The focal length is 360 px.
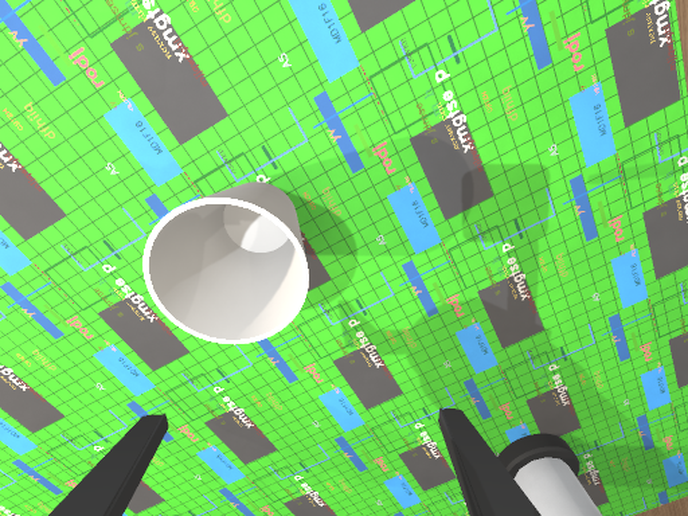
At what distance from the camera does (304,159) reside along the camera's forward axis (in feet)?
0.908

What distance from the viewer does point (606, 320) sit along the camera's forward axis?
352 millimetres

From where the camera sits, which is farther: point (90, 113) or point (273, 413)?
point (273, 413)

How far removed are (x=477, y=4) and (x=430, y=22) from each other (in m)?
0.033

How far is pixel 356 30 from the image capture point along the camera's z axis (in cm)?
24.5

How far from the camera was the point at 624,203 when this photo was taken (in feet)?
1.002

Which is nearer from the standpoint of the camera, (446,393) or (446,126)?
(446,126)

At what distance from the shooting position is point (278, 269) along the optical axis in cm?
26.7

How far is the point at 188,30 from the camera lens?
0.788ft

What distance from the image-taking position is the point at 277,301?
0.759ft

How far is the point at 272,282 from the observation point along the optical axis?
256 millimetres

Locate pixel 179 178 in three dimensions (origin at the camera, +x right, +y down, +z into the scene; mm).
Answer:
(-126, -61, 277)

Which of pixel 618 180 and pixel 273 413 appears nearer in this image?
pixel 618 180

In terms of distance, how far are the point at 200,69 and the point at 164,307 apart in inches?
6.50

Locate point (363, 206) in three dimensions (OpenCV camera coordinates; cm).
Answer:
(1.6, -4.2, 29.4)

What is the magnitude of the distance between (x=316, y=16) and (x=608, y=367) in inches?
16.66

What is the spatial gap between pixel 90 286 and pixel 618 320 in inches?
19.19
